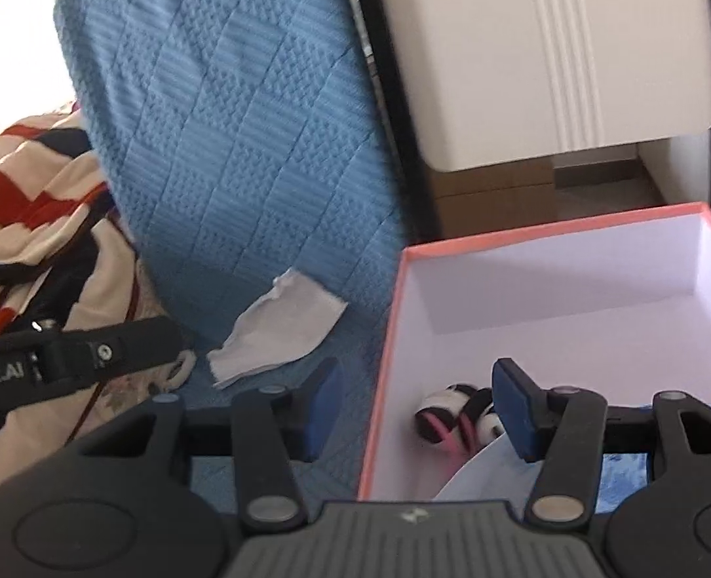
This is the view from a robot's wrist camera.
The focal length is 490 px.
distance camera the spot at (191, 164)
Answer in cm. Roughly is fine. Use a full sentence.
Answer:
From where the picture was taken, the spot at (191, 164) is about 51 centimeters away.
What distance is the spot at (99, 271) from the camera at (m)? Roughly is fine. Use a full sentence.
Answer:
The range from the camera to the spot at (99, 271) is 0.54 meters.
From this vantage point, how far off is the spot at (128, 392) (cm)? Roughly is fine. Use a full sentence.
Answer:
The estimated depth of the spot at (128, 392) from the camera is 54 centimeters.
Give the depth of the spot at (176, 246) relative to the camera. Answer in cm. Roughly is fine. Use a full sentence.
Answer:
Along the camera's viewing axis, the spot at (176, 246) is 59 centimeters out.
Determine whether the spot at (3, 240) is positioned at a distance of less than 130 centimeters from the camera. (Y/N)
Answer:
Y
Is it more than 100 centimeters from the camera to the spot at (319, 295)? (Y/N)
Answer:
N
